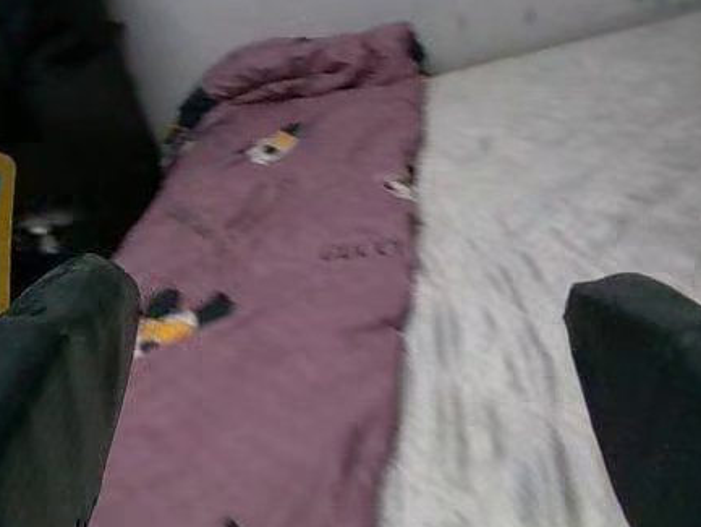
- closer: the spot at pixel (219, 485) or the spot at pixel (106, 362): The spot at pixel (106, 362).
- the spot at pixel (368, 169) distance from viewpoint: 90.6 centimeters.
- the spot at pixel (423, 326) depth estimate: 63.5 centimeters.
